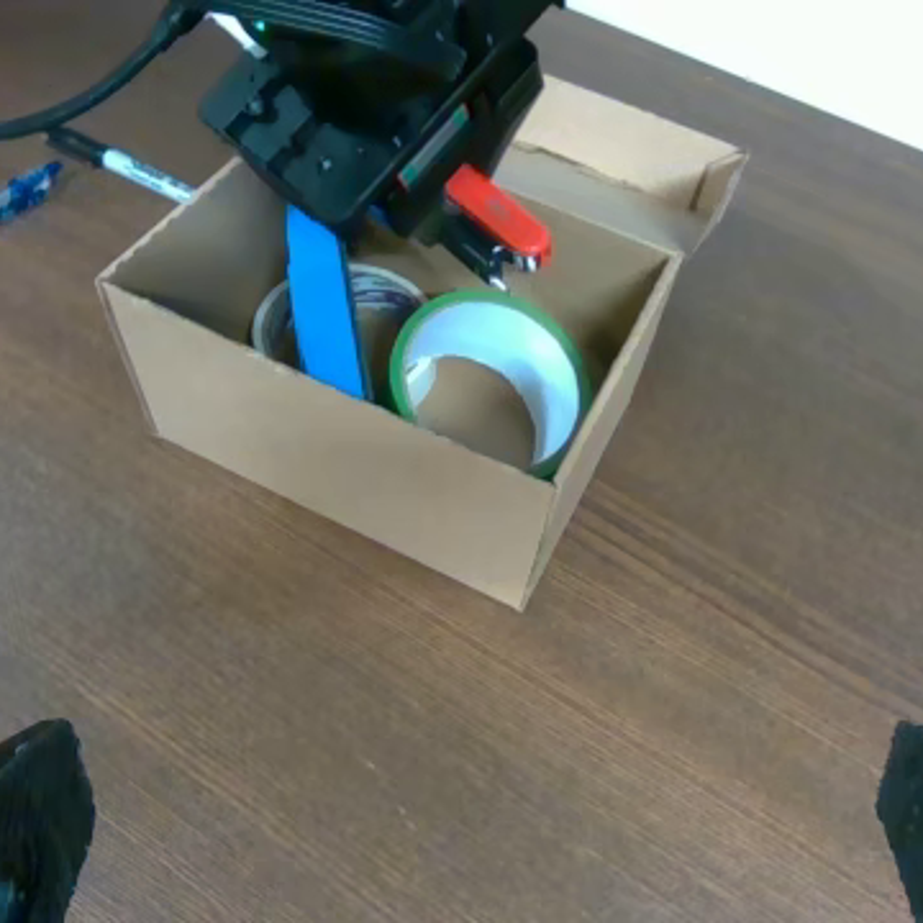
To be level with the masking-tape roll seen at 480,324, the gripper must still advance 294 mm.
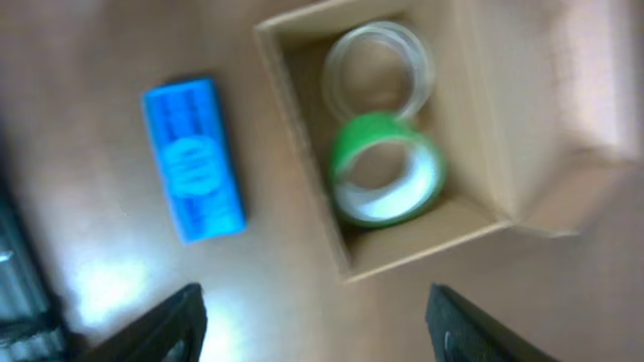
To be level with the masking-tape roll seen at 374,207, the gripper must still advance 204 mm.
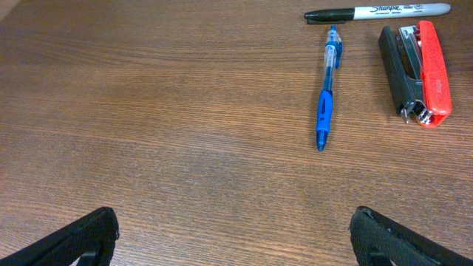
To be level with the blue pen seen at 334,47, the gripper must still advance 177 mm.
